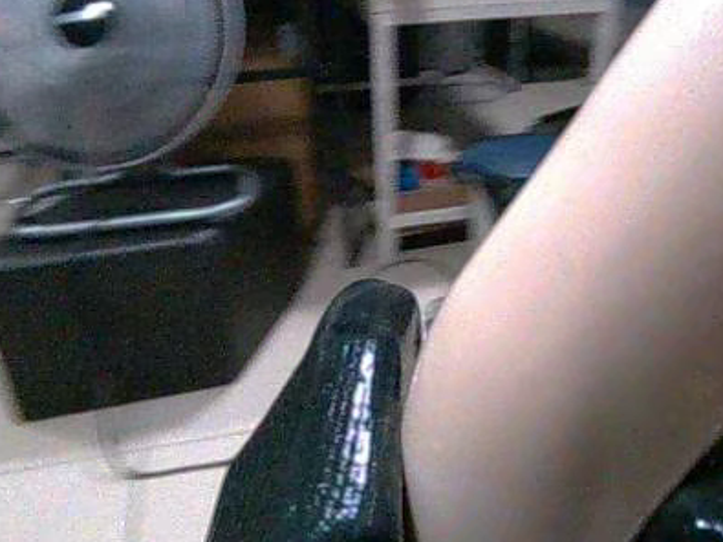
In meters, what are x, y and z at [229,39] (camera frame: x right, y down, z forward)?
(-0.191, -0.339, 1.095)

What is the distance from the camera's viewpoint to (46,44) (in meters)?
1.078

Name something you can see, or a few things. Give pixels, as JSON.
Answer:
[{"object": "beige dustpan handle", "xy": [694, 178]}]

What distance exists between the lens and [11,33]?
1.076m

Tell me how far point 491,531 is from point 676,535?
0.014 meters

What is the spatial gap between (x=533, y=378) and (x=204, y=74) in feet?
3.644

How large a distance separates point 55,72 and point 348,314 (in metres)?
1.136

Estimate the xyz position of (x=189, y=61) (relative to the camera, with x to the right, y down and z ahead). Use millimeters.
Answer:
(-249, -305, 1096)

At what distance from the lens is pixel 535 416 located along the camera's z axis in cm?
5.6

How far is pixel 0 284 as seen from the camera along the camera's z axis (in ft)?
3.541

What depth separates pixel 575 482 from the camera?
0.057 m

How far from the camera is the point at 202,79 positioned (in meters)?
1.100

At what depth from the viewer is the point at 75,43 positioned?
107.6cm

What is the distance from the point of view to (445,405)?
2.39 inches
